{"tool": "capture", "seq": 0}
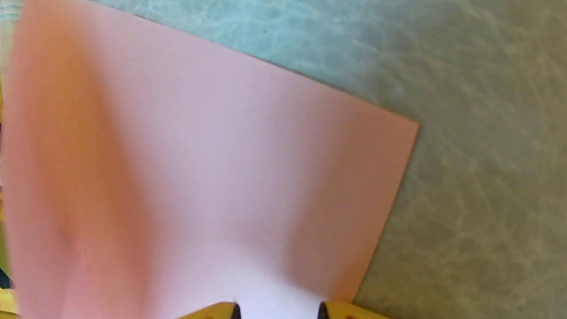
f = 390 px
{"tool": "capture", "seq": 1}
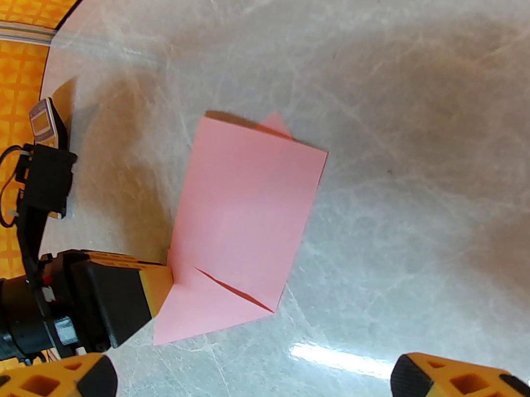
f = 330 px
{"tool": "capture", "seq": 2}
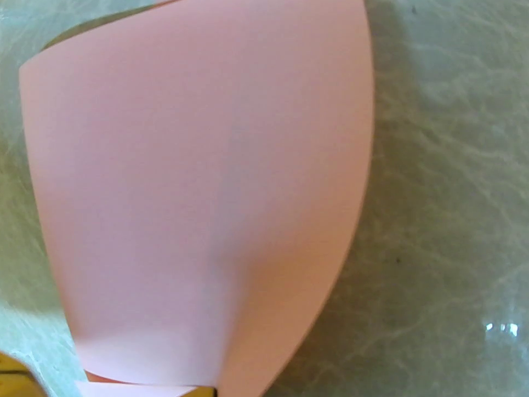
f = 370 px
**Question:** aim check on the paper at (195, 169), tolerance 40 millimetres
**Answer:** No.

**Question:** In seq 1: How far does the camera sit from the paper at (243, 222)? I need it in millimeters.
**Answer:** 198 millimetres.

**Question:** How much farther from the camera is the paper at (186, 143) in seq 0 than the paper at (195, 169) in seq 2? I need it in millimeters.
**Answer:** 33 millimetres.

